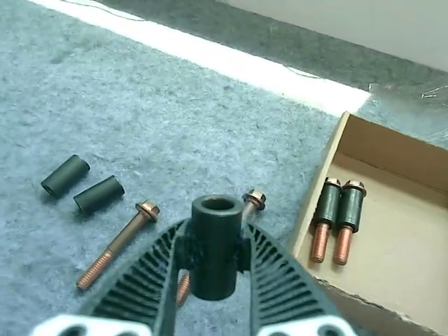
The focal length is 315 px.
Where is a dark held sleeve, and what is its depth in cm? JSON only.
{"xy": [218, 241], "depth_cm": 10.7}
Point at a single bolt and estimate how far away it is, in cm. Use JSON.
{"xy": [120, 241], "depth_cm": 22.9}
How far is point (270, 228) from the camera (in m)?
0.259
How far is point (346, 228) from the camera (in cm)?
25.1
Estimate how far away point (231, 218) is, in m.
0.106
